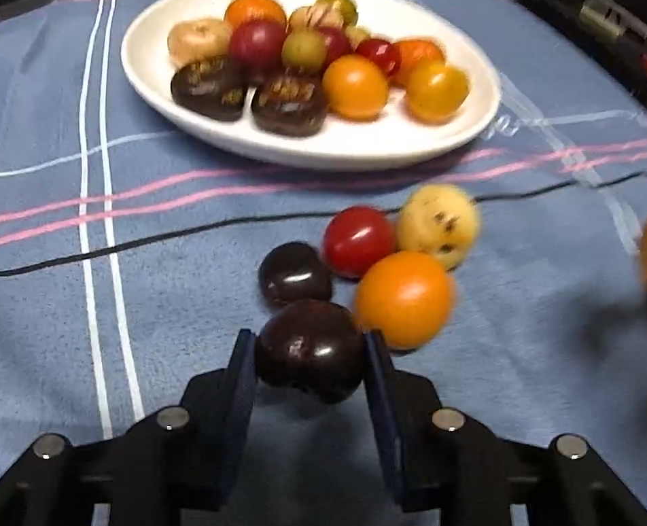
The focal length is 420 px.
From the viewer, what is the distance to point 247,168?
0.208 meters

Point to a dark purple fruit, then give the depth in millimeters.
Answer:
[308, 367], 108 millimeters

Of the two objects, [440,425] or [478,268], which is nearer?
[440,425]

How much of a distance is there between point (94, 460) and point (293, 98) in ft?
0.631

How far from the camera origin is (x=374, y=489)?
0.132m

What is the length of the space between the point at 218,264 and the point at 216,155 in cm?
6.7

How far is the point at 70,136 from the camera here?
203mm

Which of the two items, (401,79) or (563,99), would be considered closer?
(401,79)

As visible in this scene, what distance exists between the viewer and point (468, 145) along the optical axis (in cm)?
24.5

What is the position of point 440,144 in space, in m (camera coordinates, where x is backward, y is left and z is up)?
(-0.192, -0.058, 0.057)

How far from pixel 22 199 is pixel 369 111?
20.1cm

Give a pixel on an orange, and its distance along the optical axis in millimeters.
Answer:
(404, 297), 147 millimeters

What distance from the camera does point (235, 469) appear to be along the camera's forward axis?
0.255 ft

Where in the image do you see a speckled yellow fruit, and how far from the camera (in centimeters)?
[437,225], 17.1 centimeters

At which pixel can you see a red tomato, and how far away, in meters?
(357,241), 0.168 meters

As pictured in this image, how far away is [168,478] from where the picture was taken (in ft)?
0.208

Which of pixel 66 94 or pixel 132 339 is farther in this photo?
pixel 66 94

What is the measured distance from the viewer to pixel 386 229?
0.173 metres

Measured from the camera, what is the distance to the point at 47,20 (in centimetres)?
28.0

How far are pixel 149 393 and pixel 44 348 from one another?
50 mm

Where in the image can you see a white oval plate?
(377, 142)

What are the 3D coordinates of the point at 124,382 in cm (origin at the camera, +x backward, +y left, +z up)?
(-14.2, 7.5, -4.7)
